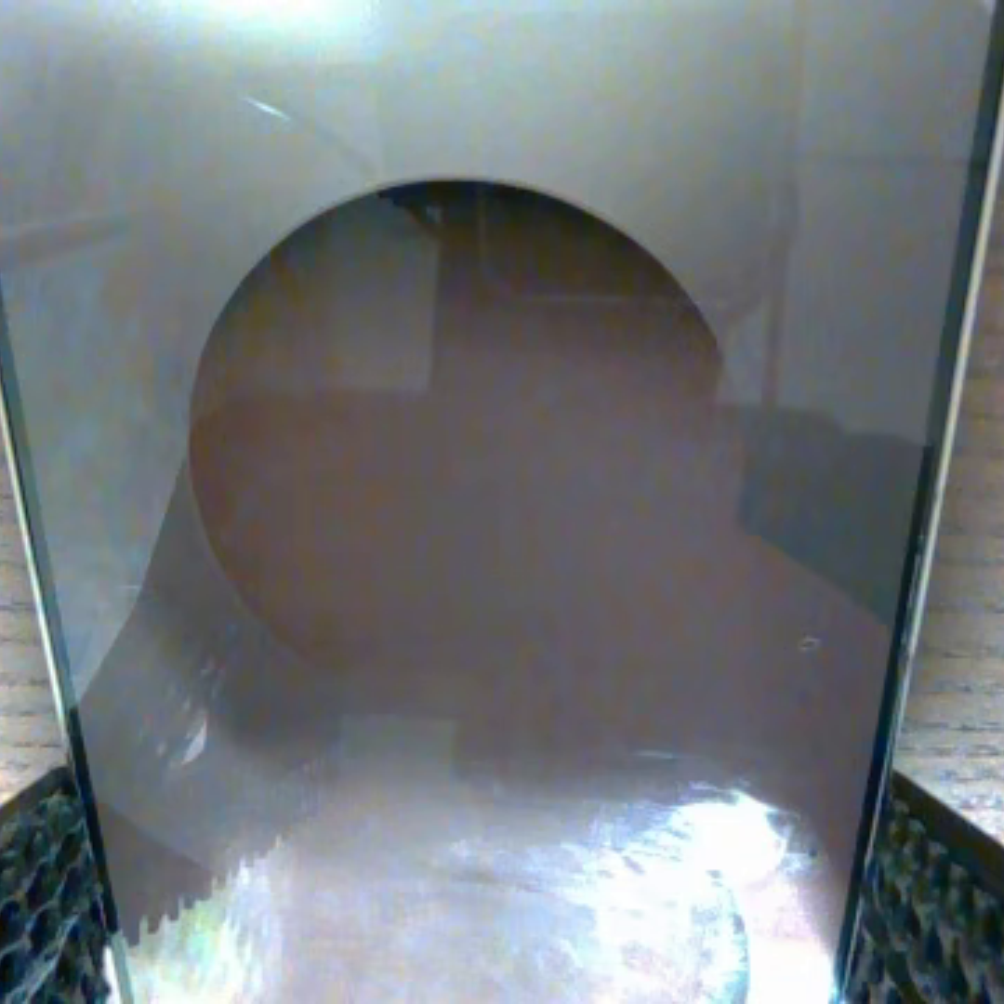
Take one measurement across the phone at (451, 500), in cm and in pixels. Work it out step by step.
True span ≈ 7.8 cm
Edges: (20, 500), (938, 500)
Span in pixels = 938 − 20 = 918 px
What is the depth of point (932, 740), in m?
0.09
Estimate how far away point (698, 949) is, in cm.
9.0
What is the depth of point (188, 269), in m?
0.07
